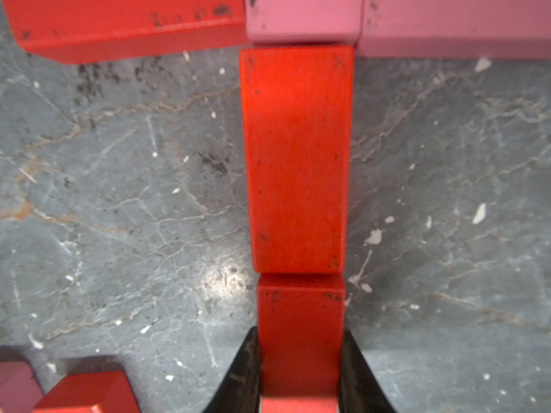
hey which is nearer the gripper tips, the red-and-pink crossbar at (305,18) or the red block at (300,314)?
red block
